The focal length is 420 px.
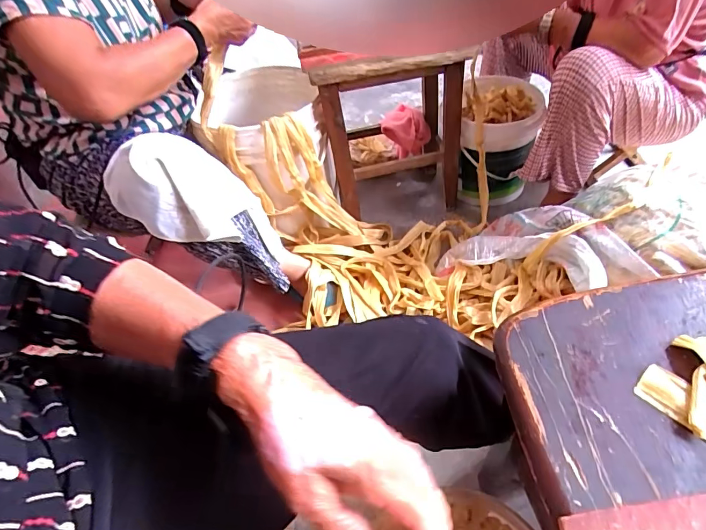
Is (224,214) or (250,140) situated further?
(250,140)

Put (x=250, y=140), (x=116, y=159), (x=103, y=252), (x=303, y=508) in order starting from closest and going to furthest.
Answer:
(x=303, y=508) < (x=103, y=252) < (x=116, y=159) < (x=250, y=140)

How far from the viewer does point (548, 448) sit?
331mm

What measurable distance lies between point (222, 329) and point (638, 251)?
2.417ft

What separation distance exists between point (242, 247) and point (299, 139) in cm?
26.6

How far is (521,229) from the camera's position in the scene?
2.886 ft

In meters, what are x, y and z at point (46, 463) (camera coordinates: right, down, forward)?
(-0.199, 0.130, 0.306)

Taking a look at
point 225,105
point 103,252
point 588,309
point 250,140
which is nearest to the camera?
point 103,252

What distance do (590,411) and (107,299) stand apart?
1.243 ft

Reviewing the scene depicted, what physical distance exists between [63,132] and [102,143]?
63mm

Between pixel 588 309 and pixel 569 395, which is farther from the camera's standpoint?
pixel 588 309

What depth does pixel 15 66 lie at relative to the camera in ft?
2.32

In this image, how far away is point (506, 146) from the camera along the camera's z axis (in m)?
0.98

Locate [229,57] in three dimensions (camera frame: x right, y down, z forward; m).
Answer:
(-0.268, -0.461, 0.961)

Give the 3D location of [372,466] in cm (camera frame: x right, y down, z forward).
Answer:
(1.3, 11.4, 24.3)

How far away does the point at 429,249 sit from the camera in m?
1.05

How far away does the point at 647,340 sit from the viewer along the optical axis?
381 millimetres

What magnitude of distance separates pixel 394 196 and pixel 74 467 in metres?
1.04

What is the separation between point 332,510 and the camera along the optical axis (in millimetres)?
251

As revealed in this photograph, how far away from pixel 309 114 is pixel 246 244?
1.060 feet

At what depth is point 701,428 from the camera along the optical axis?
1.031 feet

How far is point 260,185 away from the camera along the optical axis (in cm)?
90.6

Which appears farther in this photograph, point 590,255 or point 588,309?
point 590,255
